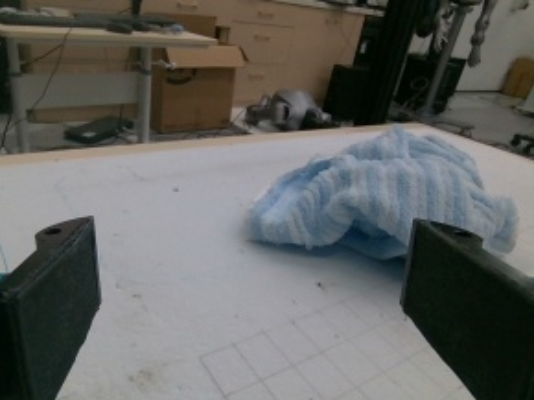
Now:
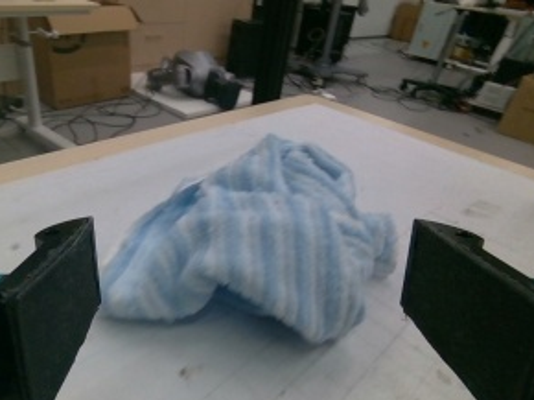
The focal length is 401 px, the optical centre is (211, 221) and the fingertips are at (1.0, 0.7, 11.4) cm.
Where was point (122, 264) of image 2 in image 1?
[269, 203]
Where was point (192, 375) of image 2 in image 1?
[327, 287]
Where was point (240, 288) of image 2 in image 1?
[379, 217]
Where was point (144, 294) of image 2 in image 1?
[292, 219]
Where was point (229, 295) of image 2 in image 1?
[358, 237]
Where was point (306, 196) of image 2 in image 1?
[436, 162]
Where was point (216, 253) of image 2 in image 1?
[358, 189]
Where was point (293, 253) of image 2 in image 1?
[425, 197]
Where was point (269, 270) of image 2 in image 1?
[405, 206]
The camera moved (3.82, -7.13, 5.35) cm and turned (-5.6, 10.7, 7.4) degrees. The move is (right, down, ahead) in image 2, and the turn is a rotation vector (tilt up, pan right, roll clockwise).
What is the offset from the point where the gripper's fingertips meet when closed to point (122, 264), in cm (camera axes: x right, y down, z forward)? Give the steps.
Same point in image 1: (269, 203)
Lens distortion: small
Without the rotation = (269, 203) rotated by (5.6, -10.7, -7.4) degrees = (189, 161)
Parallax in y = 161 - 264 = -103 px
Pixels from centre = 161 - 221 = -60 px
Depth = (focal length · move down - pixels from centre · move ahead) / parallax = (401 · (-7.13) - (-60) · 5.35) / (-103) = (-2859.13 - (-321)) / (-103) = -2538.13 / (-103) = 24.6 cm
Right of the camera = (x - centre x) · depth / focal length = (122 - 211) · 24.6 / 401 = -5.5 cm
Down from the camera = (y - centre y) · depth / focal length = (264 - 221) · 24.6 / 401 = 2.6 cm
Offset = (right, down, depth) - fingertips = (-5.5, 2.6, 24.6) - (1.0, 0.7, 11.4) = (-6.5, 1.9, 13.2) cm
Between the fingers? no
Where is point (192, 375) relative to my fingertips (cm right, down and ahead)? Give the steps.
Same point in image 1: (327, 287)
Lens distortion: small
Without the rotation = (327, 287) rotated by (5.6, -10.7, -7.4) degrees = (253, 236)
Parallax in y = 236 - 375 = -139 px
Pixels from centre = 236 - 221 = 15 px
Depth = (focal length · move down - pixels from centre · move ahead) / parallax = (401 · (-7.13) - 15 · 5.35) / (-139) = (-2859.13 - 80.25) / (-139) = -2939.38 / (-139) = 21.1 cm
Right of the camera = (x - centre x) · depth / focal length = (192 - 211) · 21.1 / 401 = -1.0 cm
Down from the camera = (y - centre y) · depth / focal length = (375 - 221) · 21.1 / 401 = 8.1 cm
Offset = (right, down, depth) - fingertips = (-1.0, 8.1, 21.1) - (1.0, 0.7, 11.4) = (-2.0, 7.4, 9.7) cm
Between the fingers? no
